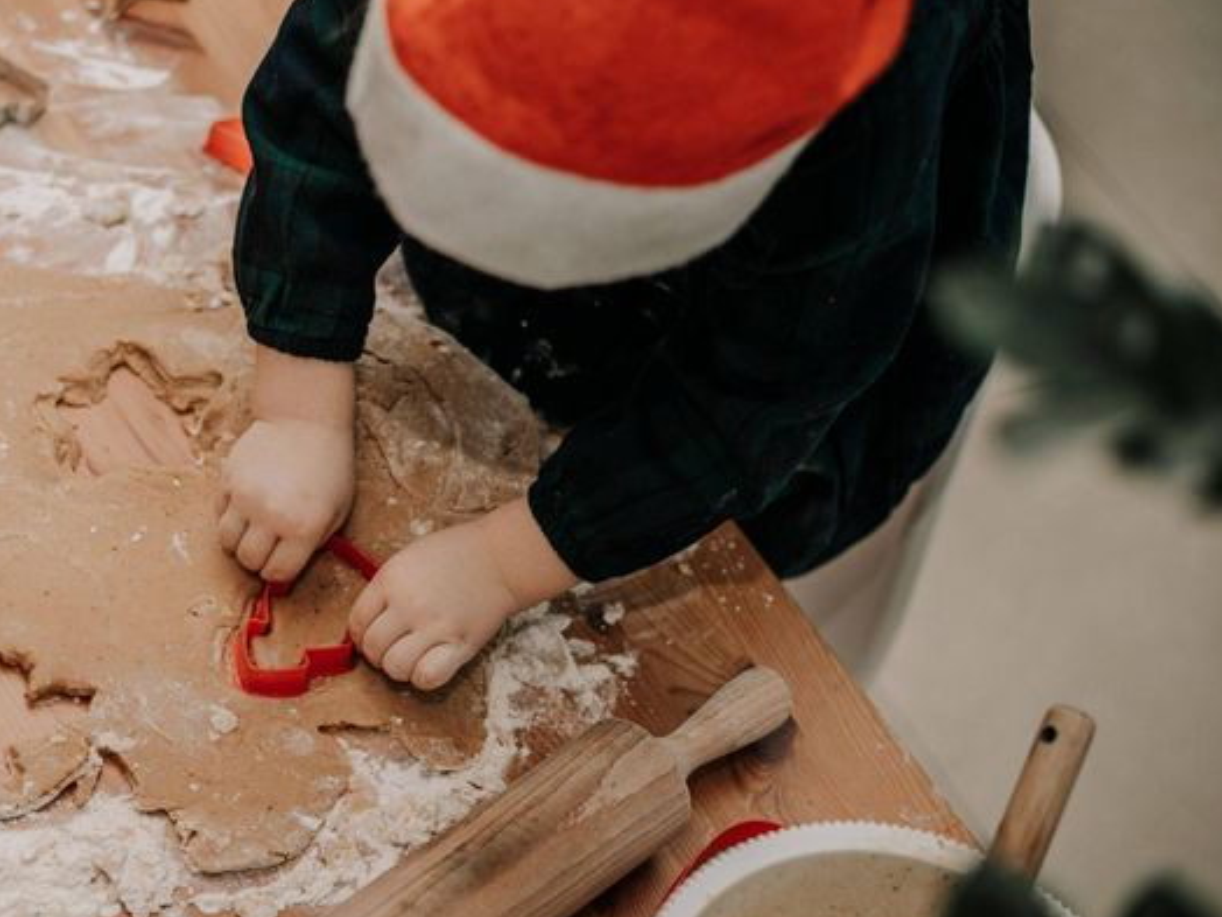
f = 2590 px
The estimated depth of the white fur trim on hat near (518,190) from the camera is 0.976 metres.
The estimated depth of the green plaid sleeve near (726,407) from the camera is 1.221 metres.
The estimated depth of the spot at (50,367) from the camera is 1.317 metres.
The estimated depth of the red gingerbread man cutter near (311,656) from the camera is 1.227 metres.
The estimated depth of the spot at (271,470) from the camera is 1.249 metres.
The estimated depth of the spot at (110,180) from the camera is 1.420 metres.
